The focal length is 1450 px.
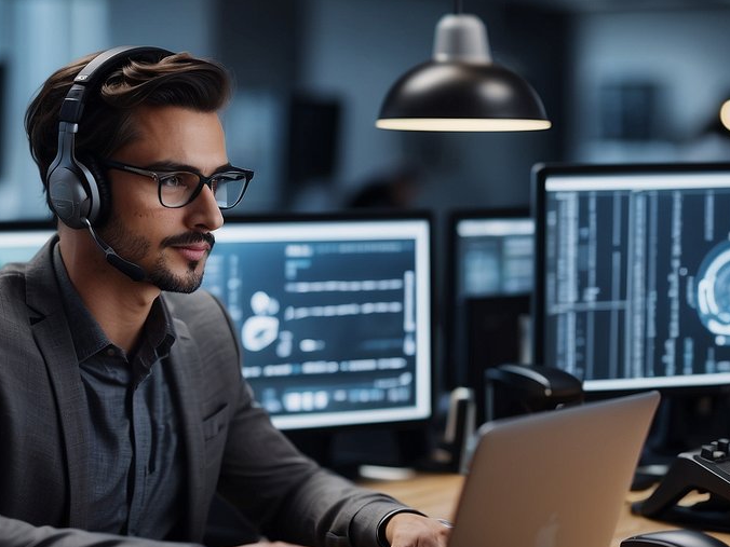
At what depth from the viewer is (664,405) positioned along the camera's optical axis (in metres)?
2.52

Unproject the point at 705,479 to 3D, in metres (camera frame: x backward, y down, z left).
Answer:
(-1.99, 0.28, -0.47)

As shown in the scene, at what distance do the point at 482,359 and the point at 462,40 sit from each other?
0.61m

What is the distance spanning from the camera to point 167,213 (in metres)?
1.76

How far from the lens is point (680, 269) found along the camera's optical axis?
247 cm

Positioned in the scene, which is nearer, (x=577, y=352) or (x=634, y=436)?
(x=634, y=436)

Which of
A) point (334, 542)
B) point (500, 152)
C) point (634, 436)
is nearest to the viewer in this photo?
point (634, 436)

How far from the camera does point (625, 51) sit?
14.3m

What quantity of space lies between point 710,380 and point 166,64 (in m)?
1.17

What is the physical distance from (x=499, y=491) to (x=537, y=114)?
1.23 meters

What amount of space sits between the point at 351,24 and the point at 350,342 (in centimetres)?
993

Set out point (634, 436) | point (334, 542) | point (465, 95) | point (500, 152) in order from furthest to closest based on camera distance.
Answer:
point (500, 152) > point (465, 95) > point (334, 542) > point (634, 436)

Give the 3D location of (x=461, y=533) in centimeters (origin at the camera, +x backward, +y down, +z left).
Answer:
(-123, 22, -8)

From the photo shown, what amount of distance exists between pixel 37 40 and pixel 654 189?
8.90m

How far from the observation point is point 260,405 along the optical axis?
2237 millimetres

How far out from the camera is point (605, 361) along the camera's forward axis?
2417mm

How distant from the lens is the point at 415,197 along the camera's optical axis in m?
10.00

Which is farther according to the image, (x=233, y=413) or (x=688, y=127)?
(x=688, y=127)

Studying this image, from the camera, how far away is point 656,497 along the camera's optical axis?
6.77ft

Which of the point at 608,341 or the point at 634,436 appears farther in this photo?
the point at 608,341

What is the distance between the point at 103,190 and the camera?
175 cm

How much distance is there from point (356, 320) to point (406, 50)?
33.3 ft

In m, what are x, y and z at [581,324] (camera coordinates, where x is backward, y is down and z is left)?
(-2.40, 0.08, -0.36)
